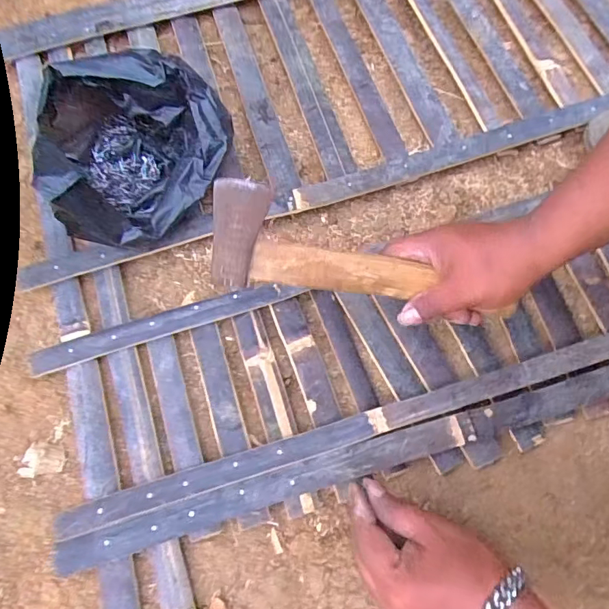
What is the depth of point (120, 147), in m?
0.432
